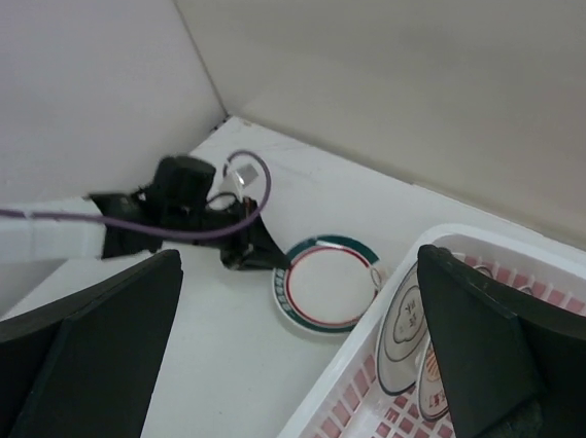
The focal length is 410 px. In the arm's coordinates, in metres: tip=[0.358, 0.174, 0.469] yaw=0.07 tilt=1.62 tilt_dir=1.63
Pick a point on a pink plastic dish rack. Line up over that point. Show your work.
Pink plastic dish rack: at (346, 410)
Spot straight below the gripper: below the image
Offset right in the image ≈ -0.022 m
Offset up in the image ≈ 0.054 m
Image right, in the arm's axes = (cos(yaw), sin(yaw)) = (cos(0.07), sin(0.07)) = (0.998, 0.070)
Image up, in the arm's axes = (-sin(yaw), cos(yaw)) = (-0.070, 0.998)
Move = offset right × image right + offset up × image up = -0.022 × (0.998, 0.070) + 0.054 × (-0.070, 0.998) = (-0.026, 0.052) m
New position = tip + move = (0.358, 0.174) + (-0.026, 0.052) = (0.332, 0.226) m
Length of the move = √((-0.026)² + 0.052²) = 0.058 m
Lined up to begin with (within 0.02 m)? 0.058 ≥ 0.02, so no
